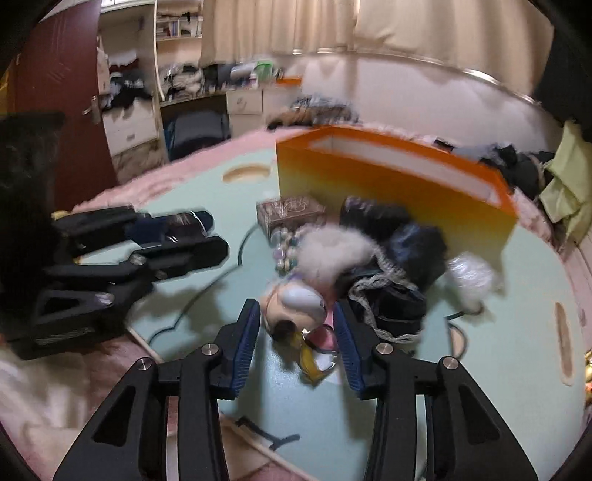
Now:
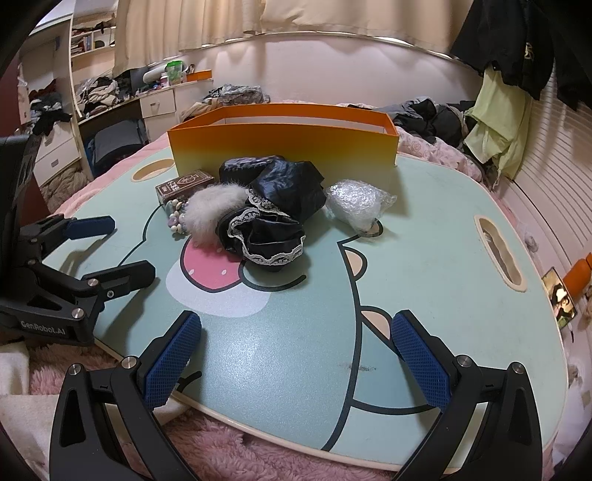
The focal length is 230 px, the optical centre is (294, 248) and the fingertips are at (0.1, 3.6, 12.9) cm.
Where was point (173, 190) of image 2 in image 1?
[280, 216]
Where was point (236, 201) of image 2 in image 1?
[361, 257]
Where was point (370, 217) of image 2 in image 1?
[479, 298]
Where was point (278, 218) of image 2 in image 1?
[408, 293]
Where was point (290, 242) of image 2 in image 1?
[416, 322]
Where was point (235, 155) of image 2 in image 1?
[346, 188]
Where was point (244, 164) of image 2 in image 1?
[368, 211]
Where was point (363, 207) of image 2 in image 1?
[477, 288]
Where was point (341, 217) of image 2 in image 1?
[451, 288]
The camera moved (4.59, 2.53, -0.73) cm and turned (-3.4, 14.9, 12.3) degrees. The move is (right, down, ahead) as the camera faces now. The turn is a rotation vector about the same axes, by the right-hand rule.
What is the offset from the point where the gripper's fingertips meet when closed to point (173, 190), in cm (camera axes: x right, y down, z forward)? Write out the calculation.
Match in image 1: (280, 216)
Lens distortion: too large to triangulate
Estimated depth: about 19.0 cm
Right of the camera: about -11.5 cm
Down from the camera: about -5.5 cm
From the fingertips = (right, down, depth) - fingertips = (-11.5, -5.5, 19.0) - (0.1, 3.6, 12.9) = (-11.6, -9.1, 6.1) cm
If I closed now, would that point be between the fingertips? no
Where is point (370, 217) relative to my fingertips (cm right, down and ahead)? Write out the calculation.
Match in image 1: (479, 298)
Lens distortion: too large to triangulate
Estimated depth: about 16.1 cm
Right of the camera: about 5.6 cm
Down from the camera: about -2.3 cm
From the fingertips = (right, down, depth) - fingertips = (5.6, -2.3, 16.1) - (0.1, 3.6, 12.9) = (5.5, -5.9, 3.2) cm
If I closed now, would that point be between the fingertips? no
